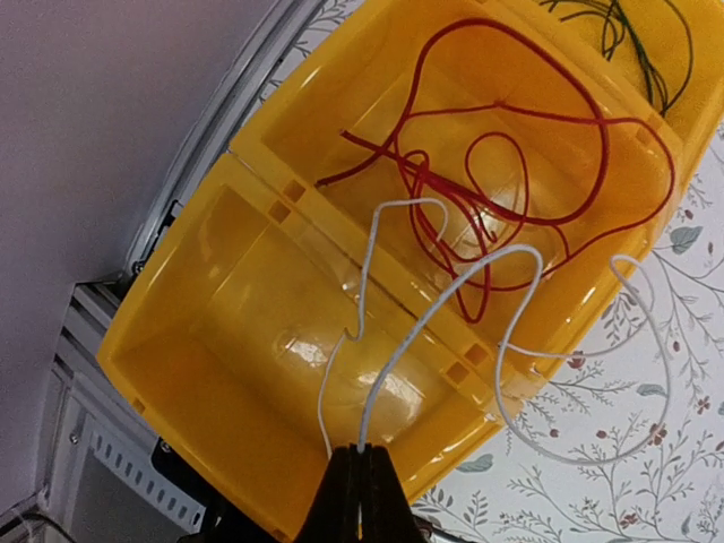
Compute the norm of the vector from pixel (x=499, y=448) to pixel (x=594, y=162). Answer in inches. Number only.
7

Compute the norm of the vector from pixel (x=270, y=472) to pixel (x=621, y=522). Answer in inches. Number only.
10

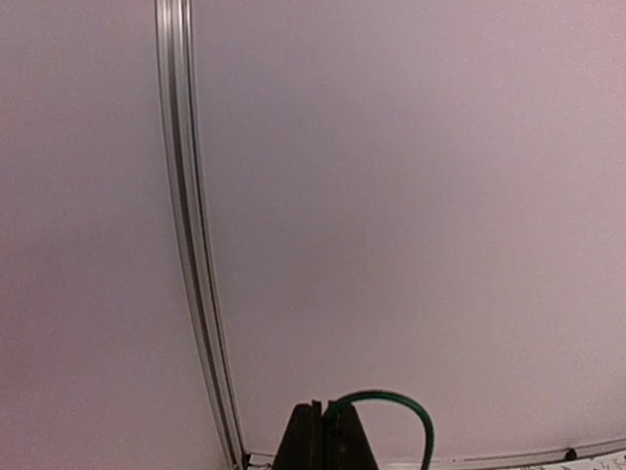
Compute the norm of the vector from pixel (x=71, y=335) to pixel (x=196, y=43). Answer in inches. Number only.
13

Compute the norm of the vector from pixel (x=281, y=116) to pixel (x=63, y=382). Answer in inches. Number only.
13

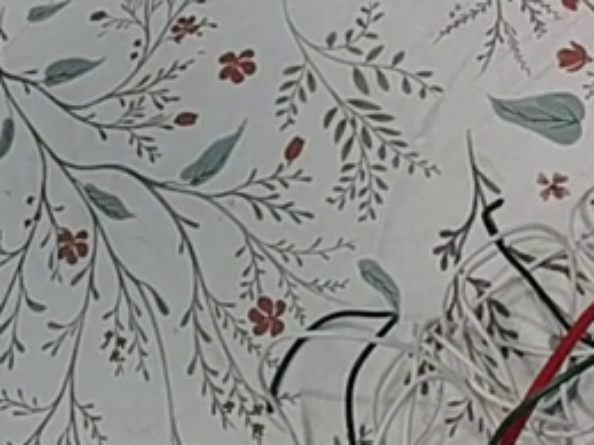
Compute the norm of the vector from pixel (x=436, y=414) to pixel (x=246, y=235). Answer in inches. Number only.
4

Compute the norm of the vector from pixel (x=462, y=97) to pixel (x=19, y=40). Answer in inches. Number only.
8

